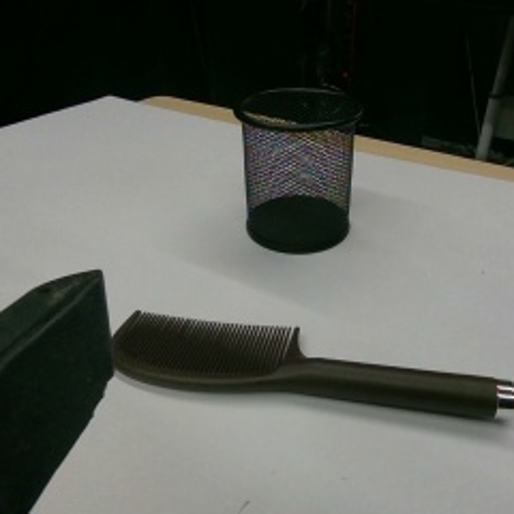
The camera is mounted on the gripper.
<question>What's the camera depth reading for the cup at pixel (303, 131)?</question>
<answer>12 in</answer>
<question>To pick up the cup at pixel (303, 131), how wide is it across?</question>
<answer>3 in</answer>
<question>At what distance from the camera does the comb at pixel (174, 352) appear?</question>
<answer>10 in</answer>
